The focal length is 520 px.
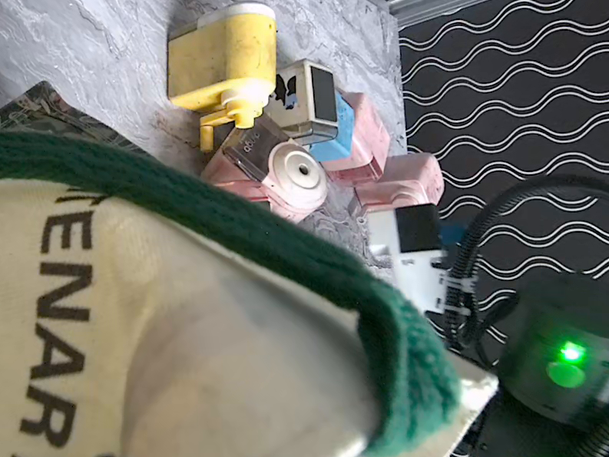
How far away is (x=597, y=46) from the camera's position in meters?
0.78

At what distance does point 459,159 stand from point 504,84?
0.356 feet

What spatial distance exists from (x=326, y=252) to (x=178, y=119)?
34.7 cm

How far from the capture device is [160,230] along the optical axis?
4.15 inches

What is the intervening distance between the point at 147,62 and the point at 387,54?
0.52 metres

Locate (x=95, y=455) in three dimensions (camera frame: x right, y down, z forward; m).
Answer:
(-0.038, 0.040, 0.091)

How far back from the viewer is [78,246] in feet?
0.35

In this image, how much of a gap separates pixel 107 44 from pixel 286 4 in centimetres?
27.7

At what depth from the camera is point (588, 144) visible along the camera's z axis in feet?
2.58

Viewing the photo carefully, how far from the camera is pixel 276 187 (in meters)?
0.42

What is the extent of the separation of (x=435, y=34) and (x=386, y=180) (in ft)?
1.10

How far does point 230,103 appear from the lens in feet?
1.33

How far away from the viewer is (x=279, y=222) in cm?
10.4

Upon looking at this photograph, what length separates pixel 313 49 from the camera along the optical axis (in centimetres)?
62.9

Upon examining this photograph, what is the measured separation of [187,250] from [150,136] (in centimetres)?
30.9

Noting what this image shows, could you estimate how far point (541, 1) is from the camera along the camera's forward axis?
0.81 m

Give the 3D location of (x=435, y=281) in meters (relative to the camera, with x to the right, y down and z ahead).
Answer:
(0.085, 0.034, 0.413)

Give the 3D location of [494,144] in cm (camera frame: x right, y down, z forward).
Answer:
(24.6, -11.2, 83.7)
